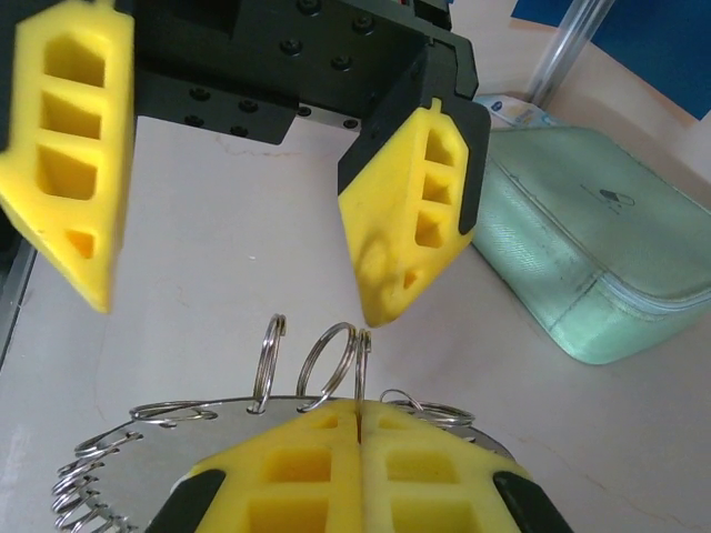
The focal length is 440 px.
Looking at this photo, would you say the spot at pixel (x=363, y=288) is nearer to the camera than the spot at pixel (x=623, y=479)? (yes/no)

Yes.

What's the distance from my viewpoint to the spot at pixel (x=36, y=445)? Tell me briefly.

Somewhere near 0.247 metres.

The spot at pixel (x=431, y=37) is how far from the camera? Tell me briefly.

About 0.127 metres from the camera.

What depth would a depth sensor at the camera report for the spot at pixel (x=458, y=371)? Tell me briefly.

Around 0.357 metres.

